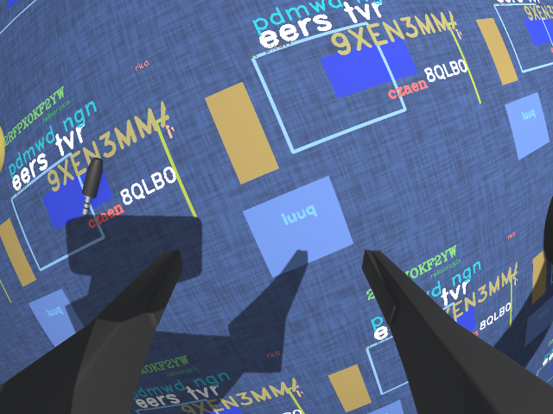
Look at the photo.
lateral/vertical alignment correction for the plug @ <92, 181>
Answer in cm. Digits only. Count right and down as positive.
(-11.0, -1.9)
lateral/vertical alignment correction for the surface at <104, 184>
Answer in cm. Digits only. Positive means right and down.
(-10.6, -1.5)
lateral/vertical alignment correction for the surface at <321, 260>
Answer in cm. Digits only. Use signs: + is right and down.
(3.0, 3.4)
lateral/vertical alignment correction for the surface at <132, 159>
Answer in cm. Digits only. Use signs: + is right and down.
(-8.4, -2.8)
